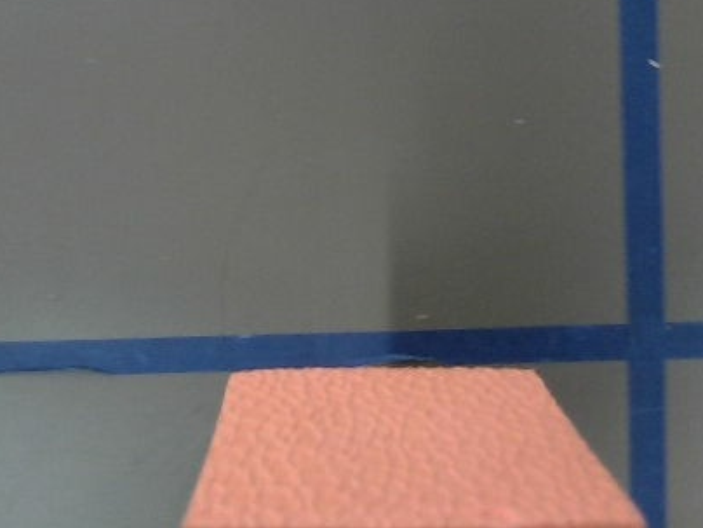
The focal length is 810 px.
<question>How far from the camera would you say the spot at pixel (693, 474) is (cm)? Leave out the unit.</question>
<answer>21.9</answer>
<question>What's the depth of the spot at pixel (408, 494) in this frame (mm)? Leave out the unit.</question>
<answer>120</answer>
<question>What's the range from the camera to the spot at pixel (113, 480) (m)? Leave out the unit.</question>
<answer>0.219</answer>
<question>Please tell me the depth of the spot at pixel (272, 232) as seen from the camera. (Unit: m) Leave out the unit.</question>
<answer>0.212</answer>
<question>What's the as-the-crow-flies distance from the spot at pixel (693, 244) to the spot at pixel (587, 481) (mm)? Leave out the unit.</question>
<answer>107</answer>
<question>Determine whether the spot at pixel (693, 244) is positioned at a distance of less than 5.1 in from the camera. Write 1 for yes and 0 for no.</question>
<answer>0</answer>
